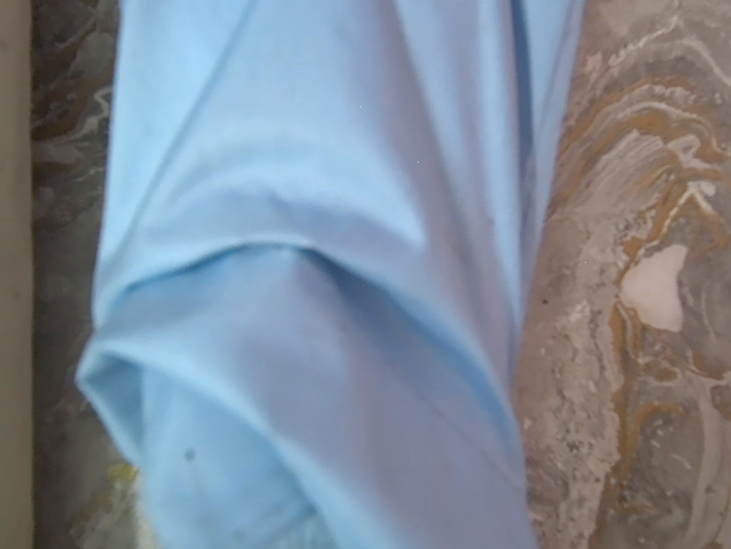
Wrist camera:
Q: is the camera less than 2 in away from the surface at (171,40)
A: nope
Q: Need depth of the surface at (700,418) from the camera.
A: Close to 12.6 cm.
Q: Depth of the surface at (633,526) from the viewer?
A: It's roughly 12.4 cm from the lens.
